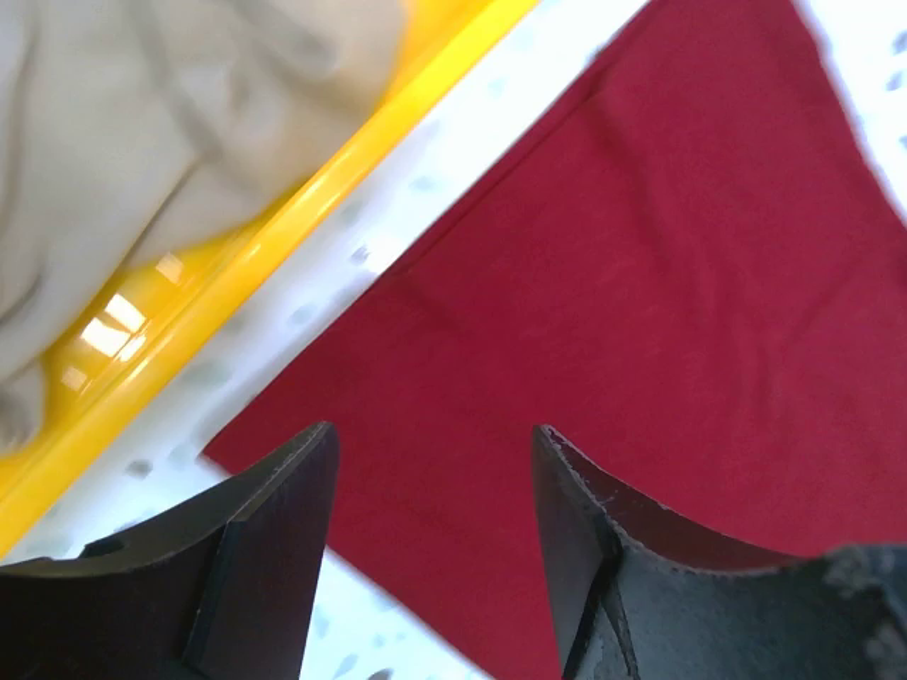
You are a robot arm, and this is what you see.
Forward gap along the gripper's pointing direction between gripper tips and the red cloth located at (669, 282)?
14.0 cm
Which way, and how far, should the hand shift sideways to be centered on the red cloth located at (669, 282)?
right: 12.0 cm
